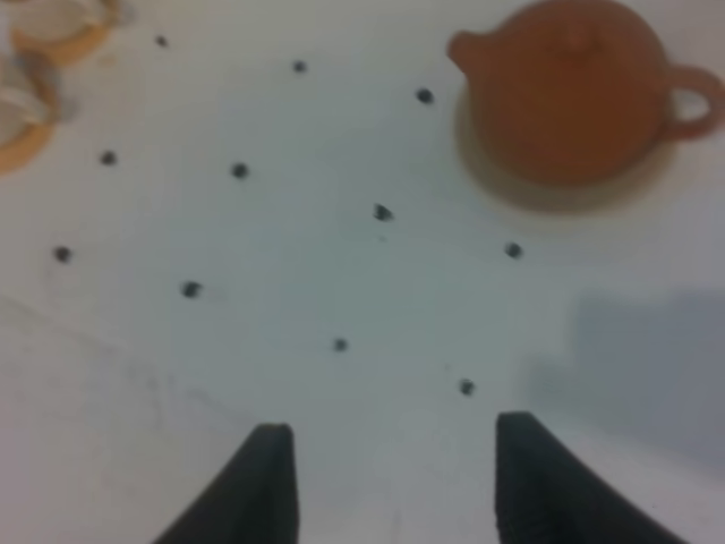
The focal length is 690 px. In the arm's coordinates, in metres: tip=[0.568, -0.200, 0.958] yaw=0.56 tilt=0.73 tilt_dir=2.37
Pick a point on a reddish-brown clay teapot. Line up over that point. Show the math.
Reddish-brown clay teapot: pixel (572, 82)
Spot straight below the gripper: (453, 474)
Error right in the image: about 0.061 m
Error up in the image: about 0.153 m
Image right, in the arm's axes = (cos(yaw), sin(yaw)) = (cos(0.56), sin(0.56)) = (0.847, 0.531)
Image up, in the arm's axes = (-sin(yaw), cos(yaw)) = (-0.531, 0.847)
Move = error right * image right + error up * image up = 0.061 * (0.847, 0.531) + 0.153 * (-0.531, 0.847) = (-0.030, 0.162) m
New position = tip + move = (0.568, -0.200) + (-0.030, 0.162) = (0.538, -0.038) m
Distance to move = sqrt((-0.030)^2 + 0.162^2) = 0.165 m
Already lined up (within 0.02 m)? 0.165 >= 0.02, so no
